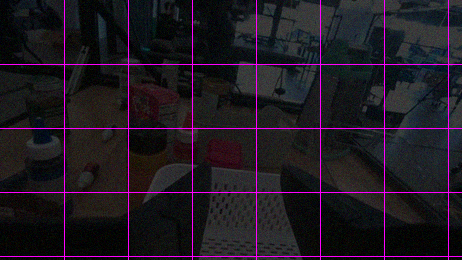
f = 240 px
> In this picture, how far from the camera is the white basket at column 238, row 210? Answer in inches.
10.9
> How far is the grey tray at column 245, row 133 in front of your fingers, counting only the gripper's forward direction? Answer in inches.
10.8
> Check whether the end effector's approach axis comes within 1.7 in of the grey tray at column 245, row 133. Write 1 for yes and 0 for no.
0
